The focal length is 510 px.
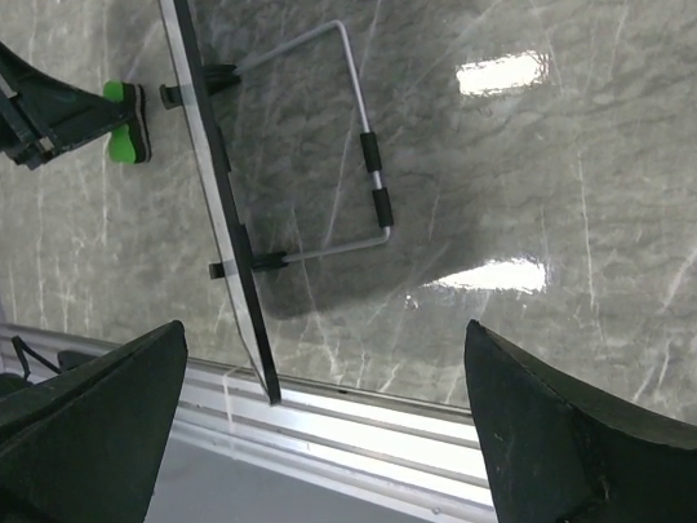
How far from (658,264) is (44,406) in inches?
11.28

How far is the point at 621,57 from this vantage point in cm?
25.9

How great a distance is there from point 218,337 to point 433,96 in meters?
0.296

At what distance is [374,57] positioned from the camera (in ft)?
1.088

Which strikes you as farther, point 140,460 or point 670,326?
point 670,326

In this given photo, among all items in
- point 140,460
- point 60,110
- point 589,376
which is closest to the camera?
point 140,460

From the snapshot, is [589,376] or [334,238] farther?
[334,238]

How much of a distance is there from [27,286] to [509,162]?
0.656m

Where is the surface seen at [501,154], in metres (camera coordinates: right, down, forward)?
(0.090, -0.063, 0.302)

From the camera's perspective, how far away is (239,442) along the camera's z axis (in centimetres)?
49.3

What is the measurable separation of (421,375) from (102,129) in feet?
1.120

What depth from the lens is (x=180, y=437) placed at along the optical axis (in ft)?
1.797

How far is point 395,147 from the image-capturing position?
33.8cm

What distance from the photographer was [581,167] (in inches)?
11.02

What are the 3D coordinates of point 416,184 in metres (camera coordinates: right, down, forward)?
(0.044, -0.051, 0.335)

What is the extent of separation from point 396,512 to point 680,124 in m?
0.334

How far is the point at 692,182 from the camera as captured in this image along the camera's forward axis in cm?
25.4

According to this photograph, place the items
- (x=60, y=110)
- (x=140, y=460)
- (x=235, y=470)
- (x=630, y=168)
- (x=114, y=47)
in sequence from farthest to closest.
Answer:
(x=235, y=470), (x=114, y=47), (x=60, y=110), (x=630, y=168), (x=140, y=460)

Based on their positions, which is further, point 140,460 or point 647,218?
point 647,218

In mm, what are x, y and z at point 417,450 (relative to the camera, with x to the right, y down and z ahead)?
(52, 142, 378)

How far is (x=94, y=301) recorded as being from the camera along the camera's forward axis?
58.8 centimetres

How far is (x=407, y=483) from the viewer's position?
391mm

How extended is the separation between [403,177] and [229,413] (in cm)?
29.8
